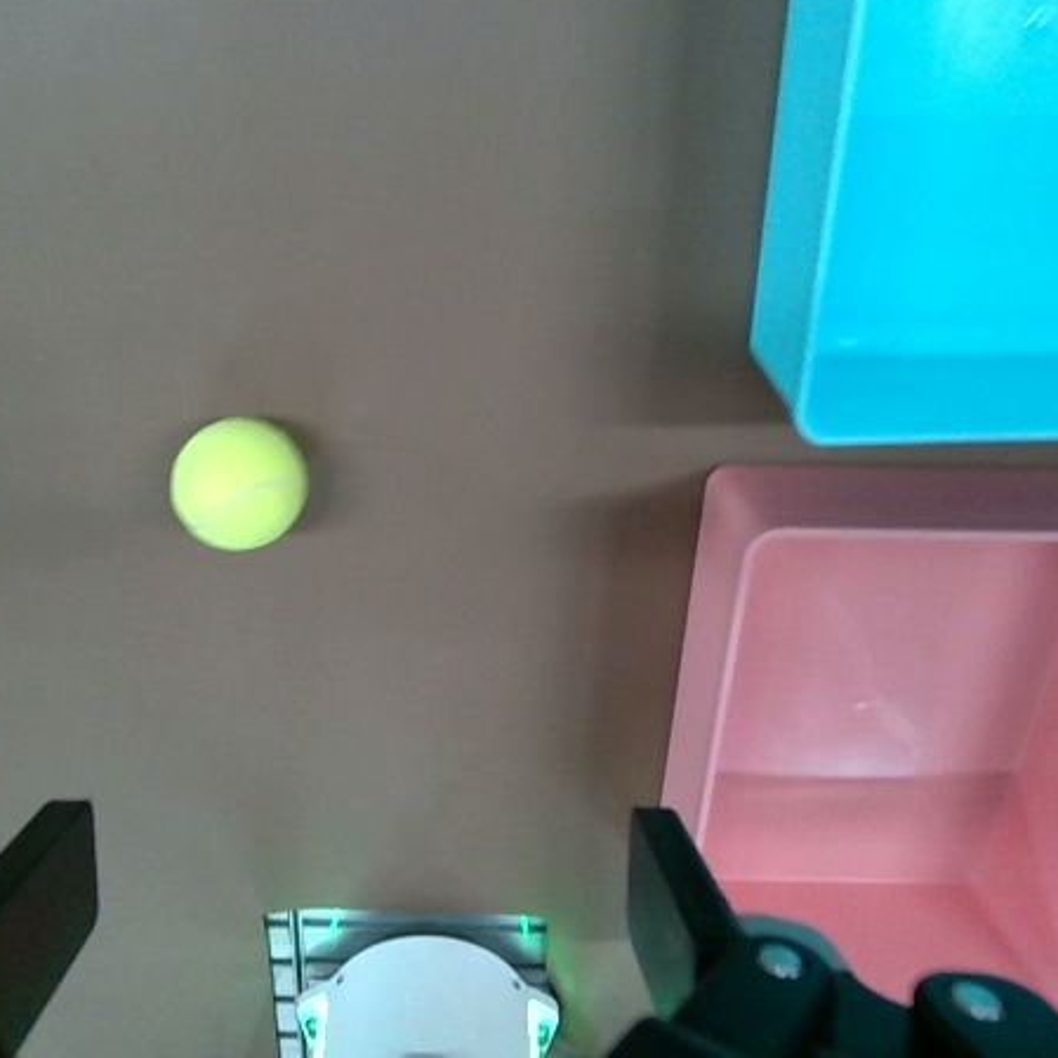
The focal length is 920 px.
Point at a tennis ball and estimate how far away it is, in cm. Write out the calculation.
Position in the image: (239, 486)
Edges: (170, 484), (307, 484)
Apparent span = 307 - 170 = 137 px
Real span ≈ 6.7 cm
Depth = focal length × real span / apparent span = 920 × 6.7 / 137 = 45.0 cm
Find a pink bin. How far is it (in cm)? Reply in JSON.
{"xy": [924, 764], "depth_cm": 56.8}
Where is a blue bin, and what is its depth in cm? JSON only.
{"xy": [971, 250], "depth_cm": 44.9}
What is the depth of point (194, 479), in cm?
44.5
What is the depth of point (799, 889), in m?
0.613
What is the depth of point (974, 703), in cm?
54.8
